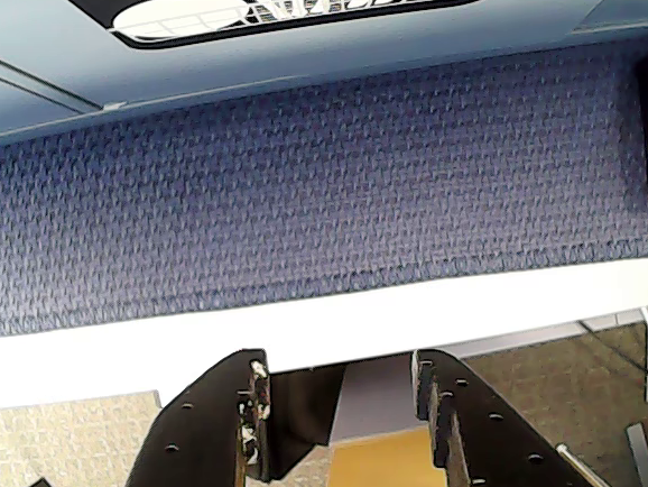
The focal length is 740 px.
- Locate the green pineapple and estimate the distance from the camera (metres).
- I can't tell, because I don't see any green pineapple.
- What's the spatial distance between the spot at pixel (354,170) and the spot at pixel (151,207)?
- Around 0.098 metres, point to point.
- From where this photo was taken, how far away is the blue mat @ (324,180)?
- Its depth is about 0.346 metres.
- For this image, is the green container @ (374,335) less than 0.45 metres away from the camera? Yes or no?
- This photo doesn't show any green container.
